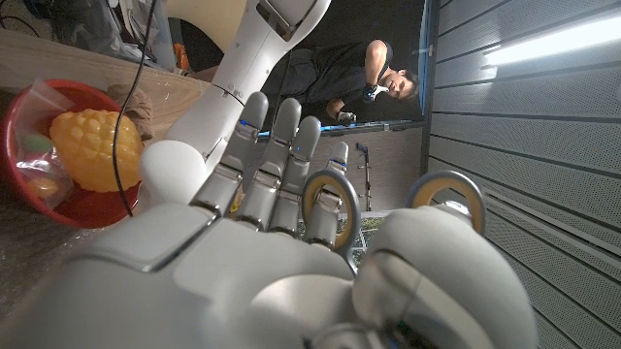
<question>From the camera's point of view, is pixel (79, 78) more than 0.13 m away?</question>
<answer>yes</answer>
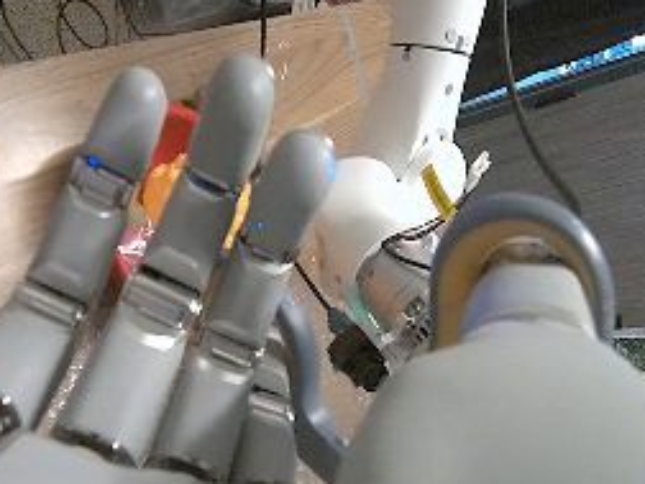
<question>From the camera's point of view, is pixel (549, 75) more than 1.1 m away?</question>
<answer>yes</answer>
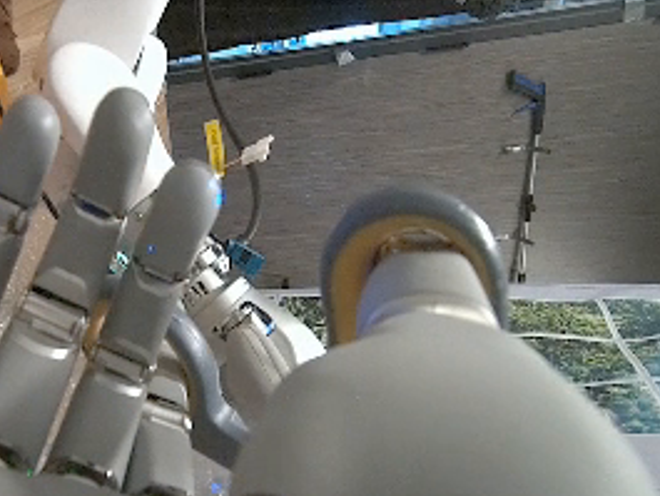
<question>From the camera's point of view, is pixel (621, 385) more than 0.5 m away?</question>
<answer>yes</answer>
